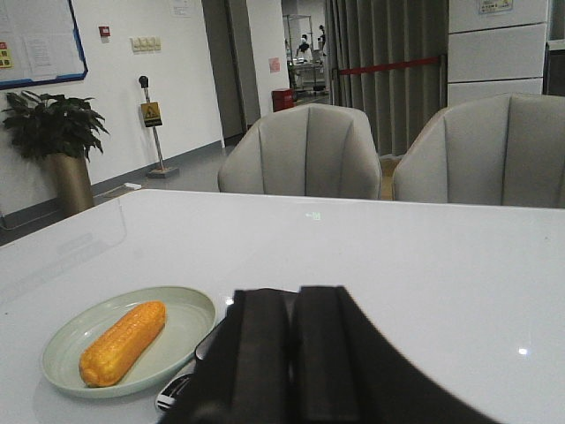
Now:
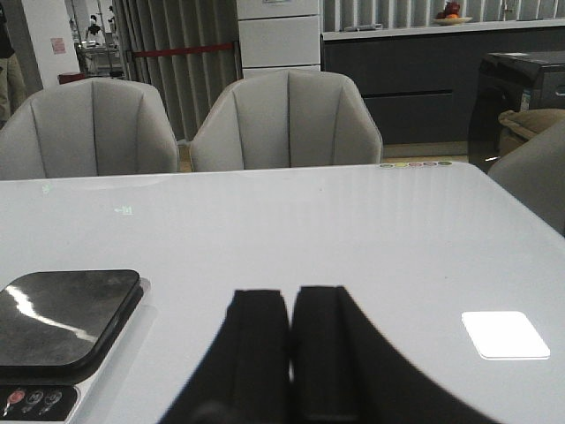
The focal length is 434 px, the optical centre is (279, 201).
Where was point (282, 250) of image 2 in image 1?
[498, 304]
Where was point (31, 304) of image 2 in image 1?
hidden
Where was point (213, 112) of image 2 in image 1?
[420, 138]
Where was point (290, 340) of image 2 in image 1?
on the gripper
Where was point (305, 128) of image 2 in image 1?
[526, 159]
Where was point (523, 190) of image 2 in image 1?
out of view
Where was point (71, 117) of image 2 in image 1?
[288, 138]
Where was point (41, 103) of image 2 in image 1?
[267, 126]
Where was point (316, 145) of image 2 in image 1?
[538, 178]
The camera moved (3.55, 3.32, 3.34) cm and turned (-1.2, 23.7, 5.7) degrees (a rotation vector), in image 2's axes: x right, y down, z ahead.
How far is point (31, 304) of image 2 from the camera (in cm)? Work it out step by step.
In image 1: hidden, so can't triangulate
Estimated depth ≈ 41.6 cm
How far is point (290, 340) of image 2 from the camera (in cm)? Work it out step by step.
In image 1: it moves with the camera, so can't triangulate
Estimated depth ≈ 9.6 cm
